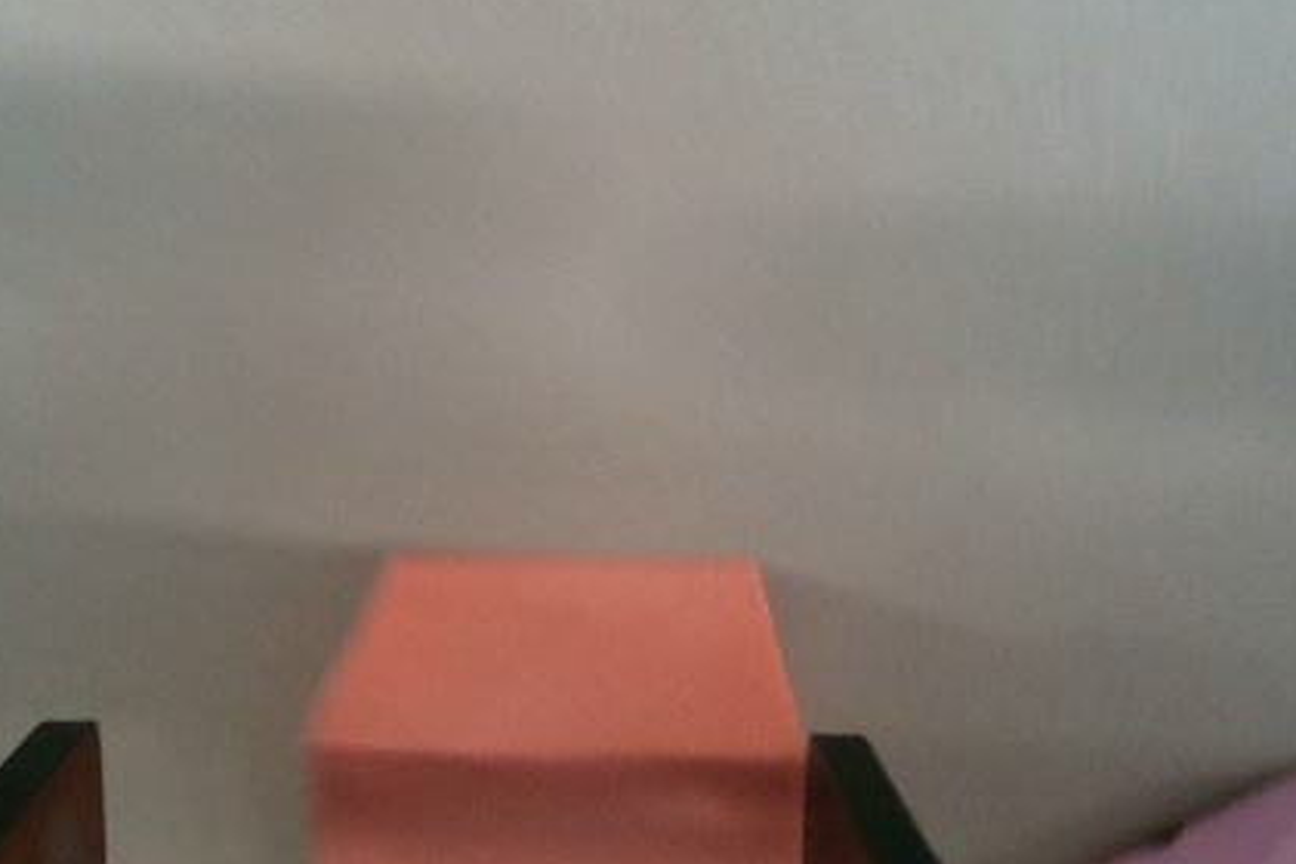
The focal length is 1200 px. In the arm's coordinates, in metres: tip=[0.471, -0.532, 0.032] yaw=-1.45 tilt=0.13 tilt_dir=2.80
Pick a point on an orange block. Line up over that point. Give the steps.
Orange block: pixel (553, 806)
Going straight down, the gripper lands at: (456, 792)
Error right in the image ≈ 0.014 m
Error up in the image ≈ 0.008 m
Image right, in the arm's axes = (cos(yaw), sin(yaw)) = (cos(-1.45), sin(-1.45)) = (0.121, -0.993)
Image up, in the arm's axes = (-sin(yaw), cos(yaw)) = (0.993, 0.121)
Move = error right × image right + error up × image up = 0.014 × (0.121, -0.993) + 0.008 × (0.993, 0.121) = (0.010, -0.013) m
Target = tip + move = (0.471, -0.532) + (0.010, -0.013) = (0.481, -0.545) m
Length of the move = √(0.010² + (-0.013)²) = 0.016 m
Lined up before moving (within 0.02 m)? 0.016 < 0.02, so yes
